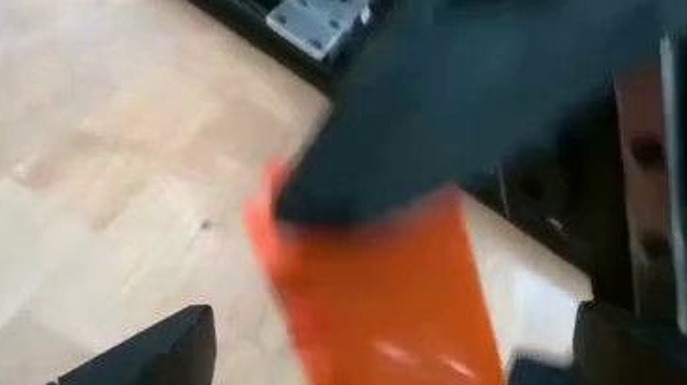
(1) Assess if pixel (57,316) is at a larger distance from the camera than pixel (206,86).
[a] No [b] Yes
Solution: a
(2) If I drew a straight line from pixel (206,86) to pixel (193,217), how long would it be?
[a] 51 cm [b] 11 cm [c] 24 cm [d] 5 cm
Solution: b
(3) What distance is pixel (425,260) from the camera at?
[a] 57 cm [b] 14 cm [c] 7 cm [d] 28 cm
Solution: c
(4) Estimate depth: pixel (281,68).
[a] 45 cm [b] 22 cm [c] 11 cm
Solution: a
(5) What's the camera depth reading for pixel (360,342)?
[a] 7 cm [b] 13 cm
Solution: a
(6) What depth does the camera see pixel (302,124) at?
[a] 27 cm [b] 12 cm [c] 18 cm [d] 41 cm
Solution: d
